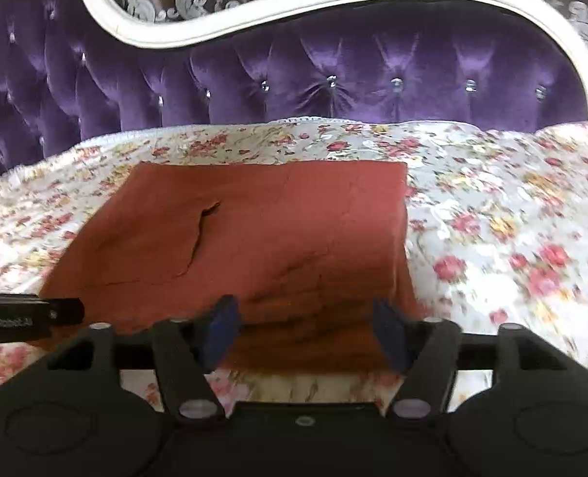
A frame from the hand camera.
Question: The surface at (x=184, y=182) is it farther from camera than the surface at (x=122, y=245)?
Answer: Yep

Question: Give me the depth of the surface at (x=79, y=222). I need it in cm. Round it. Use a full sentence.
Answer: Along the camera's viewing axis, the surface at (x=79, y=222) is 36 cm out.

Question: I'd like the distance from the camera to the surface at (x=220, y=288). I need it in cm. Round it. Use a full sentence.
Answer: The z-distance from the camera to the surface at (x=220, y=288) is 22 cm.

Question: Estimate the distance between the camera and the surface at (x=204, y=236). I need it in cm. Round it. Use a full sentence.
Answer: The photo places the surface at (x=204, y=236) at a depth of 27 cm.

